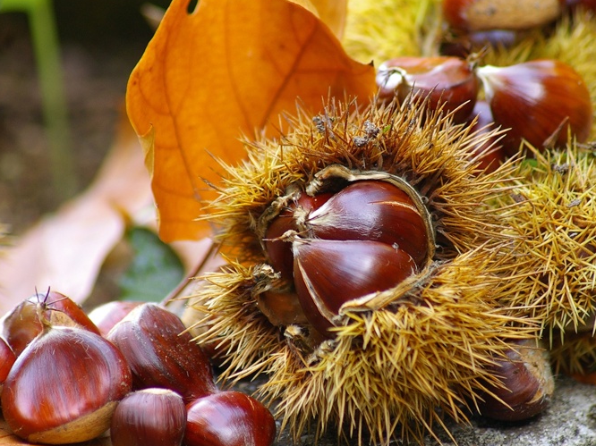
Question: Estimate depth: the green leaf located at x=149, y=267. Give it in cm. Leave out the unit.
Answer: 35.1

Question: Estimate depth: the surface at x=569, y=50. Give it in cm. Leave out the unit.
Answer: 31.3

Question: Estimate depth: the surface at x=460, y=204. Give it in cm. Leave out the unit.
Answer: 25.0

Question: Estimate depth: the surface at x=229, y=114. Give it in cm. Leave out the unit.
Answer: 29.7

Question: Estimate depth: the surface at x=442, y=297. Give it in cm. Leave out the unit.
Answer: 23.3

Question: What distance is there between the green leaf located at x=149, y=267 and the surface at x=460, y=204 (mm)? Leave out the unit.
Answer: 137

